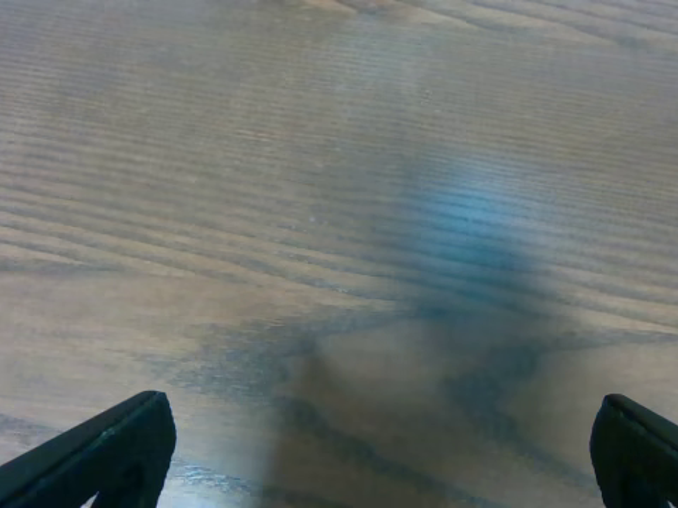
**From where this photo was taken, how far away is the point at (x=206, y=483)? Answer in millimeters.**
170 millimetres

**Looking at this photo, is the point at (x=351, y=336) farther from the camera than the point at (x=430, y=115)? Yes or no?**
no

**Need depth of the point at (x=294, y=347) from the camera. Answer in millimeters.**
190 millimetres

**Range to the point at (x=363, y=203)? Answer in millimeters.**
218 millimetres

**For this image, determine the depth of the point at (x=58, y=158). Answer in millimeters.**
233 millimetres

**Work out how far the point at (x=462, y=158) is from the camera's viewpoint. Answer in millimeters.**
228 millimetres

